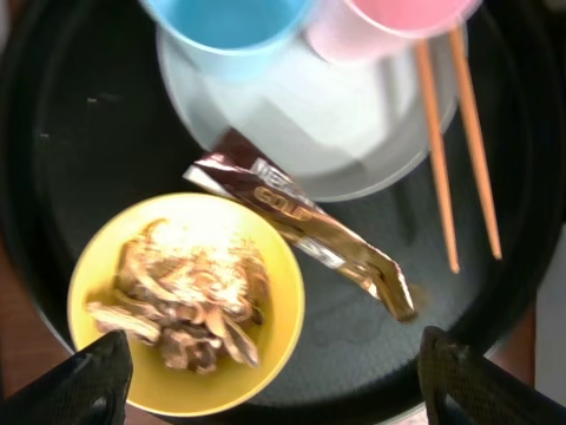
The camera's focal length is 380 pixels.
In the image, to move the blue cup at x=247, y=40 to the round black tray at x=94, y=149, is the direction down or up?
down
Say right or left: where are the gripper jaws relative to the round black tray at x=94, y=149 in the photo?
right
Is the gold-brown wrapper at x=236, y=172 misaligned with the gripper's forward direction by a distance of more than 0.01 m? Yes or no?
yes
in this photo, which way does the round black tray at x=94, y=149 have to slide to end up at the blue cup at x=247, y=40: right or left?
right
